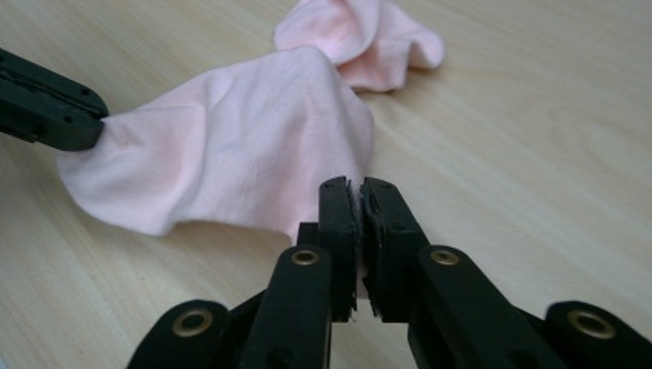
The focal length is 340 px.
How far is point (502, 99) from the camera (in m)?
0.180
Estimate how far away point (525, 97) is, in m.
0.179
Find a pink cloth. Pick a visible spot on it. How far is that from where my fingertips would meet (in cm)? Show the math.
Where the fingertips would meet: at (351, 203), depth ≈ 11.2 cm
Pink cloth: at (223, 154), depth ≈ 10.4 cm
Ahead = object depth − fingertip depth = 10.4 − 11.2 = -0.8 cm
Right of the fingertips ≈ -4.0 cm
Down from the fingertips ≈ -1.6 cm
Total distance = √(ahead² + right² + down²) = √((-0.8)² + (-4.0)² + (-1.6)²) = 4.4 cm
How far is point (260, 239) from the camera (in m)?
0.155
